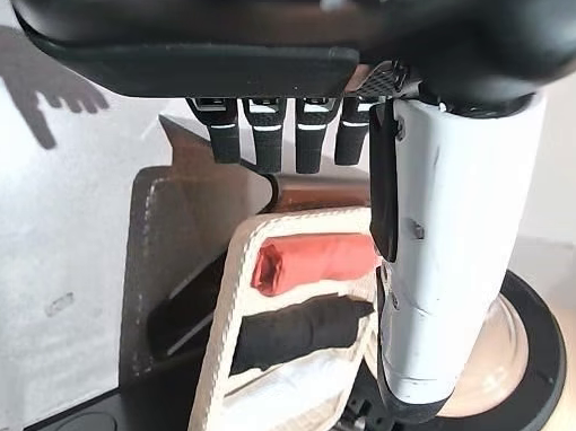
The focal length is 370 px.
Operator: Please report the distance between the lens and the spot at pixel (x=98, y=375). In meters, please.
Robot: 0.678
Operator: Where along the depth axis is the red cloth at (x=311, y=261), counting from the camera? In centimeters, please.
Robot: 44.4
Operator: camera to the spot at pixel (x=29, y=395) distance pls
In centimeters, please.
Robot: 60.3
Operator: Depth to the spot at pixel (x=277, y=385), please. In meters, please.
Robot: 0.559
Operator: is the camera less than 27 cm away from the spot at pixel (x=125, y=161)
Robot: No.
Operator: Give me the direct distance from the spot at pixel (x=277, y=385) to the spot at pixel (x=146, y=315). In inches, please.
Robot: 12.4
